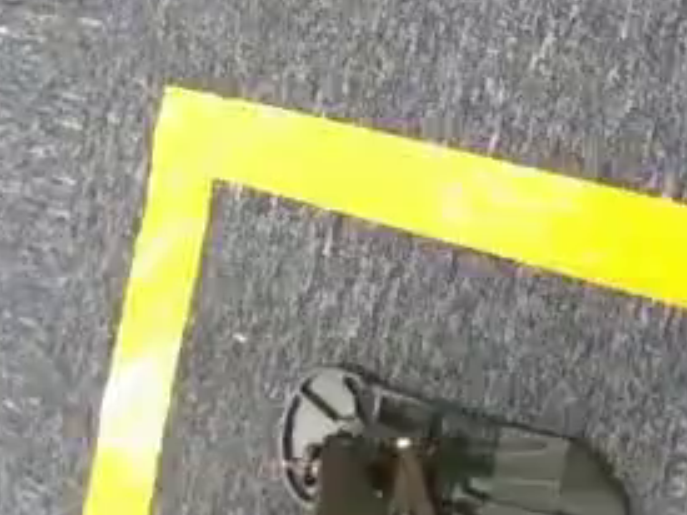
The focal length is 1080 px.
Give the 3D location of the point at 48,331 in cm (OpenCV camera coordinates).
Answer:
(-22.9, 5.7, 86.6)

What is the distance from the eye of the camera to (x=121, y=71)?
0.813 m

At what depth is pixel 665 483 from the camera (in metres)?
0.642

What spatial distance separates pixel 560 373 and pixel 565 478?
2.52 inches

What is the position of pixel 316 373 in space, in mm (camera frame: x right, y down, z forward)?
(-17, 79, 742)

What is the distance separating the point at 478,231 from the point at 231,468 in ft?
0.856

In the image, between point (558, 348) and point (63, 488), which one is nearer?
point (558, 348)

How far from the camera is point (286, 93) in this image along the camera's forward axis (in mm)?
748

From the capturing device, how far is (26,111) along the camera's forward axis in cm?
85.9

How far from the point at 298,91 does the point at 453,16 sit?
123mm

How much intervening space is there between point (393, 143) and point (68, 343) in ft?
1.043

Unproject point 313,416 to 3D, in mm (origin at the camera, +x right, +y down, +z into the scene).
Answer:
(-19, 107, 741)

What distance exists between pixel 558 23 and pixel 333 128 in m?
0.169

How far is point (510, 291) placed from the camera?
680 mm

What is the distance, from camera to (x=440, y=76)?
0.693 m

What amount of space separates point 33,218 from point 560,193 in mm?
427

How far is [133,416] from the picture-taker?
83.3 cm

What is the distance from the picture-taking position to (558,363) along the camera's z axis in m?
0.669

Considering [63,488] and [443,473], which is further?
[63,488]

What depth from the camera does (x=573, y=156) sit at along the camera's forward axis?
0.655 m
